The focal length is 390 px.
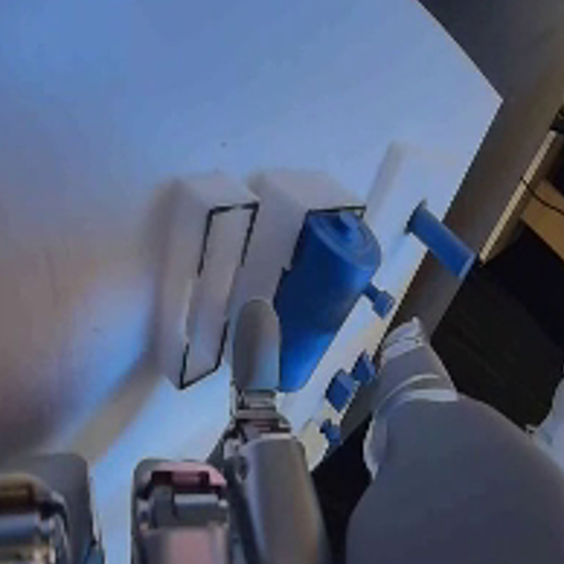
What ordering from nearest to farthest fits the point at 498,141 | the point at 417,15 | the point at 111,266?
1. the point at 111,266
2. the point at 417,15
3. the point at 498,141

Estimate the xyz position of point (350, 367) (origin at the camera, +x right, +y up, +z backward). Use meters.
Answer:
(0.054, -0.054, -0.305)

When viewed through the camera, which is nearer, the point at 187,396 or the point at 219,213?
the point at 219,213

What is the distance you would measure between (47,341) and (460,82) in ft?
0.728

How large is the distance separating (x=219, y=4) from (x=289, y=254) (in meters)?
0.064

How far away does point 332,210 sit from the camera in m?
0.134

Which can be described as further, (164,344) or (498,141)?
(498,141)

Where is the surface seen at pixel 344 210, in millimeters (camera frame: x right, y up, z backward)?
(22, 21, -139)

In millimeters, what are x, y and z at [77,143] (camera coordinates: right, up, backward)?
(-44, 26, -79)

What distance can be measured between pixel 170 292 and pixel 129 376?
0.093 feet

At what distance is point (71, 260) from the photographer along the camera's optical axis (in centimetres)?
9.0

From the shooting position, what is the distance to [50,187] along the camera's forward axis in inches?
3.09

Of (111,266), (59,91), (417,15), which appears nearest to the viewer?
(59,91)

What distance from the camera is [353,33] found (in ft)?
0.414

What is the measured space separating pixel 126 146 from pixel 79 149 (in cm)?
1.1

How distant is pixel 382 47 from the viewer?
14.1 centimetres

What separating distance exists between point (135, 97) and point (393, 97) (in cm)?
11.6

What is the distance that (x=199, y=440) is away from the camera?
18.1 centimetres

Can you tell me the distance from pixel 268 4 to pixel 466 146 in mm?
218

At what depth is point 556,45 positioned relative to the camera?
13.03 inches

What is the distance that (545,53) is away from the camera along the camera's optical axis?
0.317 meters

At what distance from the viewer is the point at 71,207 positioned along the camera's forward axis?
3.34 inches

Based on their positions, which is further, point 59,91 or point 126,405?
point 126,405
